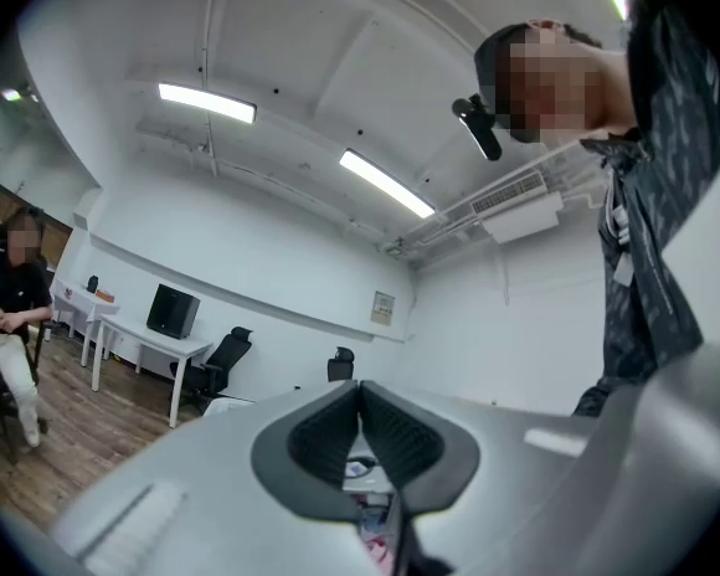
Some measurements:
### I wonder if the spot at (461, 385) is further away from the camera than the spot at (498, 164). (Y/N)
Y

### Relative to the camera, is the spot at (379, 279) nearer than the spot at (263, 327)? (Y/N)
N

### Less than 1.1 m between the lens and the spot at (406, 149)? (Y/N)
N

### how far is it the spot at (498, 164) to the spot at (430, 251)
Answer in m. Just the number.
1.99

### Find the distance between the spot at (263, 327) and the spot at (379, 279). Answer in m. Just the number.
2.08

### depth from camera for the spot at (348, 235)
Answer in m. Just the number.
3.23

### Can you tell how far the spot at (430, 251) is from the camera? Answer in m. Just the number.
3.55

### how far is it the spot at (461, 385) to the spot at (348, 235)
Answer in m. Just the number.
2.96

